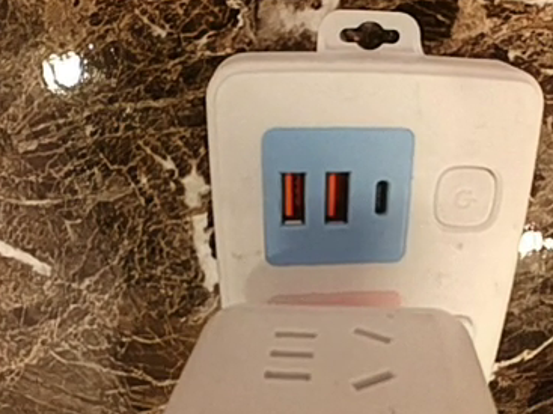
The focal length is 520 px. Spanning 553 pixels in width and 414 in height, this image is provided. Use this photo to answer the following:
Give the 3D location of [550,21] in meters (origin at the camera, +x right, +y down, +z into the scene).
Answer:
(0.078, -0.055, 0.129)

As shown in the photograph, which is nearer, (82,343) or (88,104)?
(88,104)

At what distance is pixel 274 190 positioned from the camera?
116 mm

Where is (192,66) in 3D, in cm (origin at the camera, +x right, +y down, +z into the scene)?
(-2.3, -3.8, 13.5)

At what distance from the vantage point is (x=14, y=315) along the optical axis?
165mm

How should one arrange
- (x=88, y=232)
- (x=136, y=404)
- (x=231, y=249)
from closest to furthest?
1. (x=231, y=249)
2. (x=88, y=232)
3. (x=136, y=404)

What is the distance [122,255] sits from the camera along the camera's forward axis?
0.511 ft

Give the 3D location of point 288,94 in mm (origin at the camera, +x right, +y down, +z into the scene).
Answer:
(2, -24, 108)

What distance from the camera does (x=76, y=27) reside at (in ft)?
0.427

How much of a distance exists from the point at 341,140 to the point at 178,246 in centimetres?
6.7

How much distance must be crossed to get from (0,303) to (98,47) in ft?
0.312

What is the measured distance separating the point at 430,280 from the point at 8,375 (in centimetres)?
15.8

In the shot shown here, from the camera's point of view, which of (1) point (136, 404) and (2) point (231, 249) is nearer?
(2) point (231, 249)

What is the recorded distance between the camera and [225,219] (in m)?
0.120

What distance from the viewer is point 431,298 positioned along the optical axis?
0.127m

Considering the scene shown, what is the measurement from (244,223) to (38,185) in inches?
2.82

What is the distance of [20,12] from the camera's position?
0.419 feet

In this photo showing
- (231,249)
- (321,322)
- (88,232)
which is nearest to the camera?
(321,322)

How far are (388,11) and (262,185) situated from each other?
5.9 cm

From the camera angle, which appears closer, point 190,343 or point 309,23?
point 309,23

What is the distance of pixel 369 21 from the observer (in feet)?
0.415

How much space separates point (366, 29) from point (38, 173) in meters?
0.103

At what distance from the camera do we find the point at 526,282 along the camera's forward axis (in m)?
0.161
